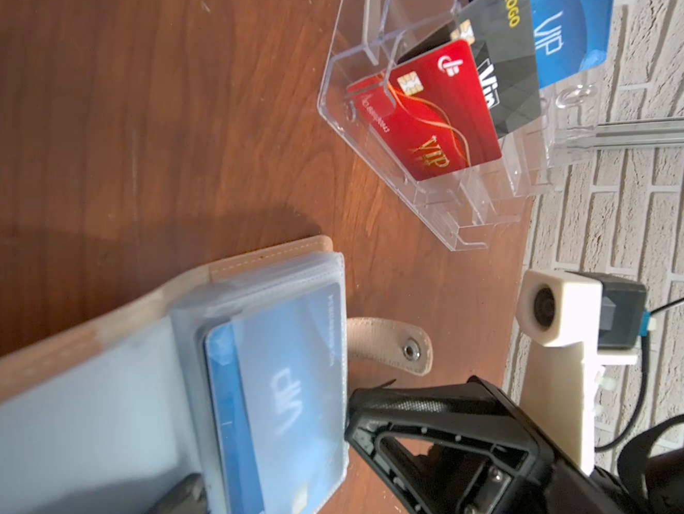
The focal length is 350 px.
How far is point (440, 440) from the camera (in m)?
0.153
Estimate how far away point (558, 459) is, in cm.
16.1
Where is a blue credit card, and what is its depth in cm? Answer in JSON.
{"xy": [276, 351], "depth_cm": 11.2}
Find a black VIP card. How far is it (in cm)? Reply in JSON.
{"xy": [494, 23], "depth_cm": 14.3}
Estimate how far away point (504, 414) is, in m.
0.168
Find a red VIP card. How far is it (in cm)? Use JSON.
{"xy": [432, 120], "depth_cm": 17.5}
